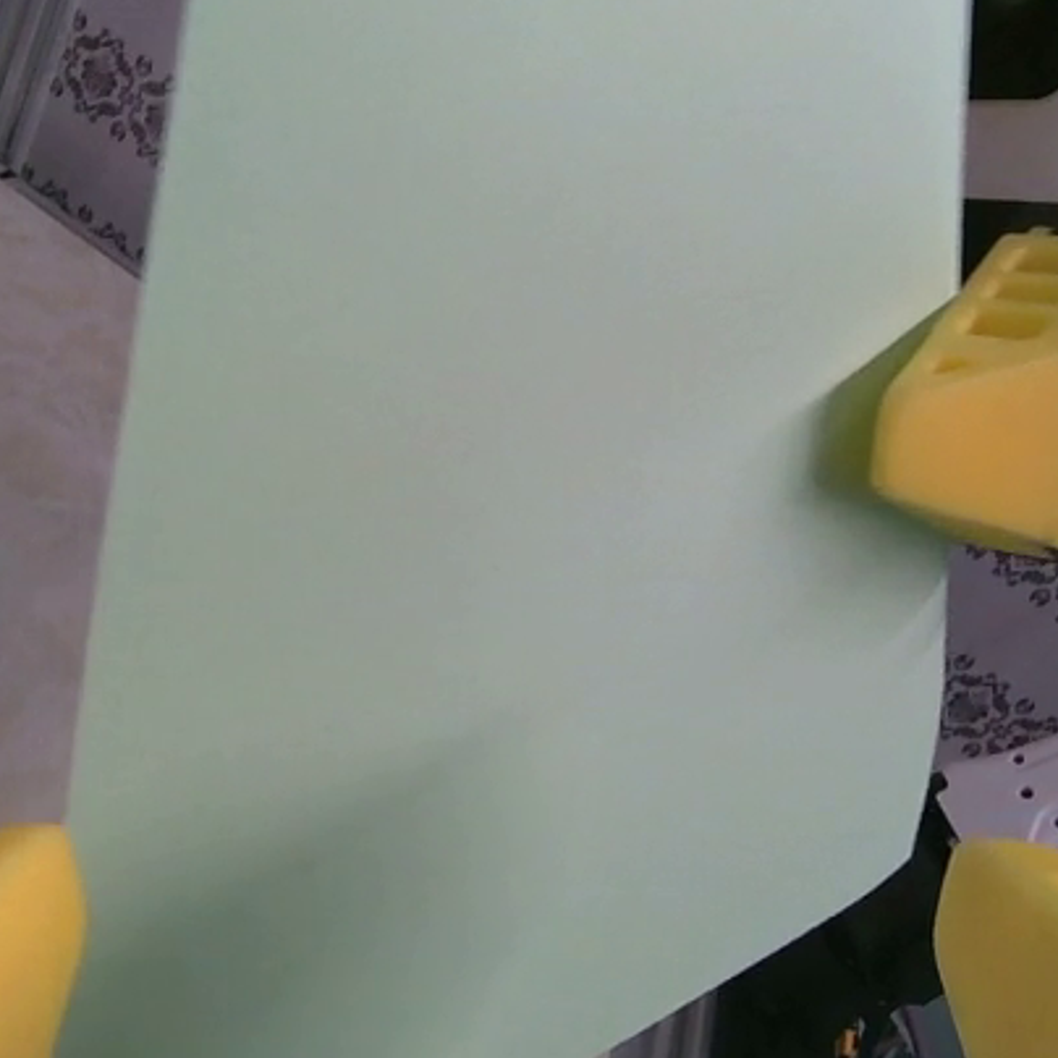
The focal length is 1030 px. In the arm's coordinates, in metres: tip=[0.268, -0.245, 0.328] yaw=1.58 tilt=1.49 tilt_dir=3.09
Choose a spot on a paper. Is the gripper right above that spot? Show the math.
Paper: pixel (511, 687)
Spot straight below the gripper: (367, 1030)
Error right in the picture ~ -0.002 m
Error up in the picture ~ 0.022 m
Picture right, in the arm's axes = (cos(yaw), sin(yaw)) = (cos(1.58), sin(1.58)) = (-0.009, 1.000)
Picture up, in the arm's axes = (-sin(yaw), cos(yaw)) = (-1.000, -0.009)
Move = error right * picture right + error up * picture up = -0.002 * (-0.009, 1.000) + 0.022 * (-1.000, -0.009) = (-0.022, -0.002) m
Goal = tip + move = (0.268, -0.245) + (-0.022, -0.002) = (0.246, -0.247) m
Length of the move = sqrt((-0.022)**2 + (-0.002)**2) = 0.022 m
Lined up (within 0.02 m)? 0.022 >= 0.02, so no
